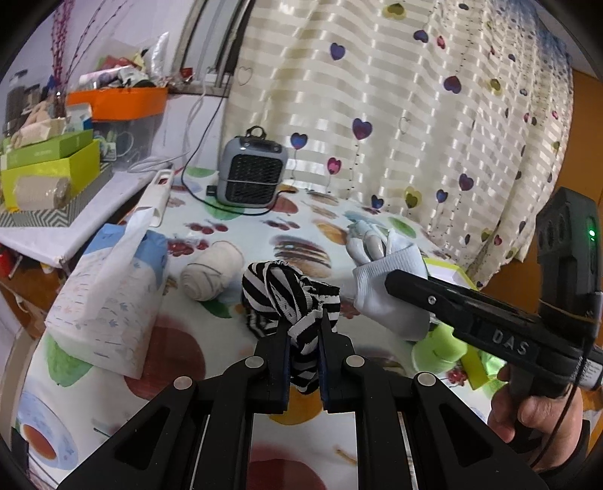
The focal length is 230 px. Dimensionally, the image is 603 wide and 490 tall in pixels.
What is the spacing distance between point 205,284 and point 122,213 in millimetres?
308

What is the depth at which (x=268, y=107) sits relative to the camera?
0.505 meters

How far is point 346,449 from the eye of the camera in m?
0.152

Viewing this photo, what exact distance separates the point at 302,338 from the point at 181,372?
0.151 m

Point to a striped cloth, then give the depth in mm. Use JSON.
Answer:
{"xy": [286, 290], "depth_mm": 118}

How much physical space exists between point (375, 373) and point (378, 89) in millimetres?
679

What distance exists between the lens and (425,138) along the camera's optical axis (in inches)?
22.66

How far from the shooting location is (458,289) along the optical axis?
15.3 cm

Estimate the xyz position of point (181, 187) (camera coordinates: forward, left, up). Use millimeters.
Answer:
(431, 253, 146)

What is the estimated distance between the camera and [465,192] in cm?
69.6

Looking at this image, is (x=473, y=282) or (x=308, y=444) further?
(x=473, y=282)

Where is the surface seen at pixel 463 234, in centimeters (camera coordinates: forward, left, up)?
(78.3, -67.0, 9.0)

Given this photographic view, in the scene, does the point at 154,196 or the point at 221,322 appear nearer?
the point at 221,322

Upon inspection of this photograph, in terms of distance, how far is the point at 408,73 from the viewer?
1.437ft

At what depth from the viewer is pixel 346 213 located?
1.875ft

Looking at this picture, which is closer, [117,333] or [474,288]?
[117,333]

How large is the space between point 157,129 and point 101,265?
0.602 m

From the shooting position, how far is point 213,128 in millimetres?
542
